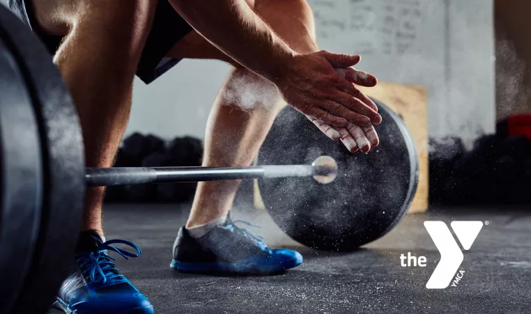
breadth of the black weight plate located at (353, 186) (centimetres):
39
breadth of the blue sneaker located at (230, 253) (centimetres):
12
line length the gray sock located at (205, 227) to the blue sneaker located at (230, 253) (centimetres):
8
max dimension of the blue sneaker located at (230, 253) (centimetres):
29
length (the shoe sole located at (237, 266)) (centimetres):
29
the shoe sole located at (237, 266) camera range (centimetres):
178
